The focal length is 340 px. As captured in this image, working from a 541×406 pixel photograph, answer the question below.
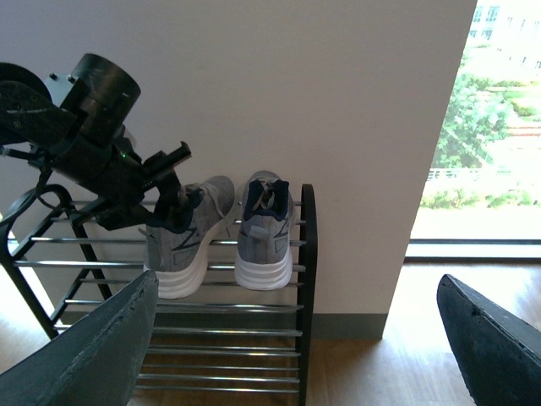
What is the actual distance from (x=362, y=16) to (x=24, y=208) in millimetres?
615

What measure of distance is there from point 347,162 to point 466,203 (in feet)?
2.911

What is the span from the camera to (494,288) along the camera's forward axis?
3.875 ft

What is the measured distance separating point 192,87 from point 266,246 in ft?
0.998

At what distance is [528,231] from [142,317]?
166.7 cm

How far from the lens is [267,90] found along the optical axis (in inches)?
22.01

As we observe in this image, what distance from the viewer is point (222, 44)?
1.709ft

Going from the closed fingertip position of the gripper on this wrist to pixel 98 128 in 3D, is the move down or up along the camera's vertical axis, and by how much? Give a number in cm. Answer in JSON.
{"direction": "up", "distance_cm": 9.2}

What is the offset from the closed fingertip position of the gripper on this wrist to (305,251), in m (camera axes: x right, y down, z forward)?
(0.049, 0.050, 0.449)

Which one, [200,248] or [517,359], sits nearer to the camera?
[517,359]

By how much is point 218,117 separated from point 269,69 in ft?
0.390

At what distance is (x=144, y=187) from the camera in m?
0.367

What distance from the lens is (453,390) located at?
0.865 meters

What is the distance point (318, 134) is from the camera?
1.975 ft

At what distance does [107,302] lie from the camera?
0.082m

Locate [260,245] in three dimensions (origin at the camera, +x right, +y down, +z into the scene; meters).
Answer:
(-0.013, 0.049, 0.433)

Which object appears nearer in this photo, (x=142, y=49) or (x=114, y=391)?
(x=114, y=391)

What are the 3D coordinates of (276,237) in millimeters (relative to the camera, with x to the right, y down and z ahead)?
(8, 39, 442)

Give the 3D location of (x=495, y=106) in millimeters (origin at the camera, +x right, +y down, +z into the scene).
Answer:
(711, -319, 1053)

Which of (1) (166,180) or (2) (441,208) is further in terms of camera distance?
(2) (441,208)

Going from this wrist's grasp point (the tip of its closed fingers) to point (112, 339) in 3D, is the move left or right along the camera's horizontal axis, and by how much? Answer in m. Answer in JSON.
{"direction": "left", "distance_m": 0.043}

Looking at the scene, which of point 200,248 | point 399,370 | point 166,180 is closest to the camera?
point 166,180

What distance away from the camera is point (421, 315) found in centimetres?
107.4

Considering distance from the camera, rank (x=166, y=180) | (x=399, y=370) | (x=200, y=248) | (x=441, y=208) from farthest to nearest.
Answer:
1. (x=441, y=208)
2. (x=399, y=370)
3. (x=200, y=248)
4. (x=166, y=180)

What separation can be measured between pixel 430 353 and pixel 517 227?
73.9 cm

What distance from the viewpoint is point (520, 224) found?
52.59 inches

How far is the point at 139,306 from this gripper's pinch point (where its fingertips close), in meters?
0.044
